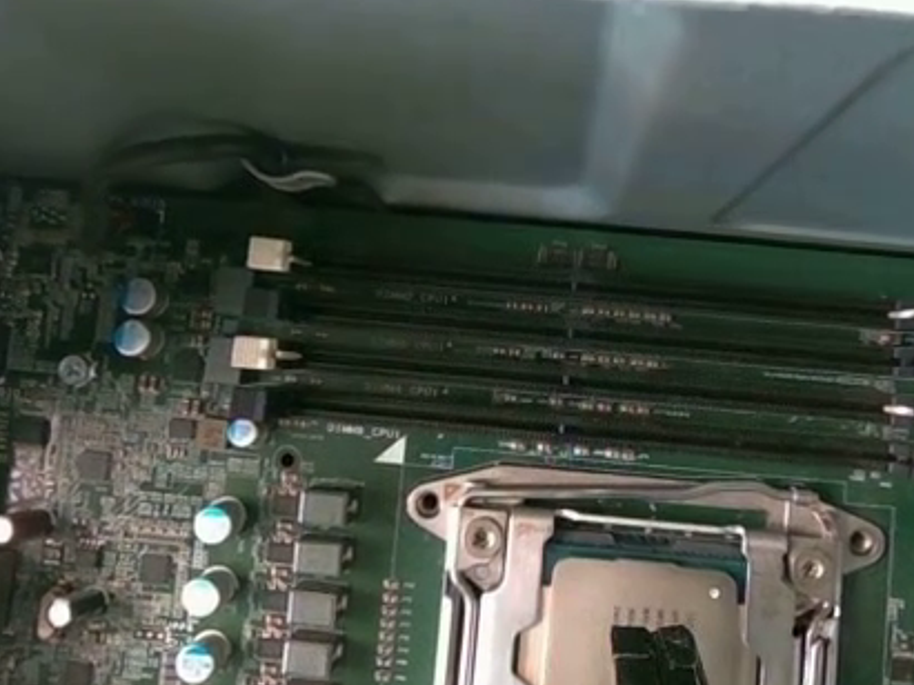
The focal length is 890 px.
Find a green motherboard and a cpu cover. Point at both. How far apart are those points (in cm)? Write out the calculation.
Green motherboard: pixel (101, 463), depth ~ 19.4 cm
Cpu cover: pixel (637, 510), depth ~ 18.9 cm
Difference across the image ~ 11.8 cm
Depth difference = 19.4 - 18.9 = 0.5 cm
Total distance = sqrt(difference across the image**2 + depth difference**2) = sqrt(11.8**2 + 0.5**2) = 11.8 cm
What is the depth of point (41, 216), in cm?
20.0
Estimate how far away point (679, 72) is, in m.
0.10
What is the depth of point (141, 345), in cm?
18.9
